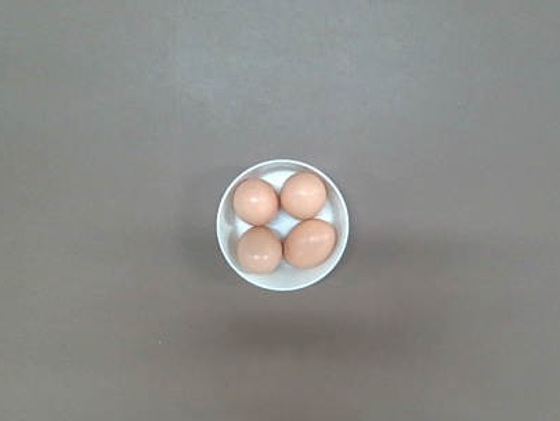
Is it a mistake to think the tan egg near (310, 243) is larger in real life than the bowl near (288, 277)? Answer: Yes
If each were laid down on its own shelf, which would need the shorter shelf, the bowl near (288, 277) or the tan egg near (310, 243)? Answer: The tan egg
